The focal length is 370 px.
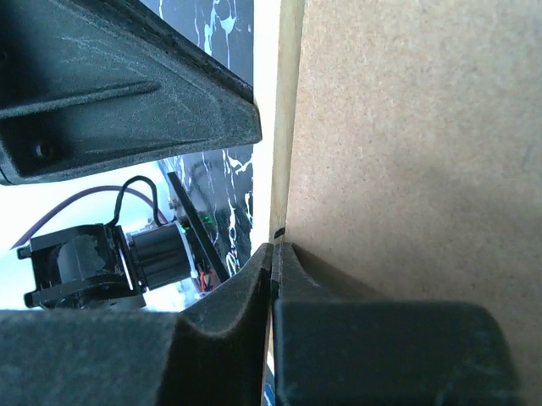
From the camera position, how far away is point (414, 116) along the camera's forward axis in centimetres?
7.4

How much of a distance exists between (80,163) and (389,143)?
10.2cm

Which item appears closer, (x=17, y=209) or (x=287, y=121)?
(x=287, y=121)

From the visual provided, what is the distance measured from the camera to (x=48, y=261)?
1.081ft

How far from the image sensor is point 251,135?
0.415ft

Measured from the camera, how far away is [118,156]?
0.126m

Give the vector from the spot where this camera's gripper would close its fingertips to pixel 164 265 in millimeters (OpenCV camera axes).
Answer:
(-105, 43, 220)

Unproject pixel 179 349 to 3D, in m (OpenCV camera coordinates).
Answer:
(-0.009, 0.014, 0.036)

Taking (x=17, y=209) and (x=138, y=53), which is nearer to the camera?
(x=138, y=53)

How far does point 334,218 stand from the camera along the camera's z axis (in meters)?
0.114

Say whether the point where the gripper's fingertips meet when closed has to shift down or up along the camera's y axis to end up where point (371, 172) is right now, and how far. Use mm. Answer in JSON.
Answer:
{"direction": "up", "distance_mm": 27}

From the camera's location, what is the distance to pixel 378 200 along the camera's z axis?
3.63 inches

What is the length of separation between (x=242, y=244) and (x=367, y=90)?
0.177 metres

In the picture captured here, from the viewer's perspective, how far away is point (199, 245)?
0.373m

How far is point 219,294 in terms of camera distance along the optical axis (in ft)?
0.297

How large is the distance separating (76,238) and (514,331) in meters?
0.356

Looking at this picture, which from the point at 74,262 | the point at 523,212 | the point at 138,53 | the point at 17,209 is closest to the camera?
the point at 523,212

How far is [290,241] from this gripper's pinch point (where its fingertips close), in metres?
0.008

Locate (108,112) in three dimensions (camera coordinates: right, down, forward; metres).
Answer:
(-0.053, -0.030, 0.123)

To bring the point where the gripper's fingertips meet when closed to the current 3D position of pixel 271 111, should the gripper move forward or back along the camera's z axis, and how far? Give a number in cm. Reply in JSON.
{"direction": "back", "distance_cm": 3.1}

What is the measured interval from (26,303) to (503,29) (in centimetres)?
36.6

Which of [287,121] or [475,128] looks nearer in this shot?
[475,128]

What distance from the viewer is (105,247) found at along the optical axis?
1.145ft

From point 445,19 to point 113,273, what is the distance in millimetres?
339

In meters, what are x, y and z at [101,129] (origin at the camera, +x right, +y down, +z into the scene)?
(-0.057, -0.025, 0.127)

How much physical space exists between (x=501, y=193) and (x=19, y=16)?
13.3 cm

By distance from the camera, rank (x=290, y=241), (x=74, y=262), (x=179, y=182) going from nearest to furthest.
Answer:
(x=290, y=241) → (x=74, y=262) → (x=179, y=182)
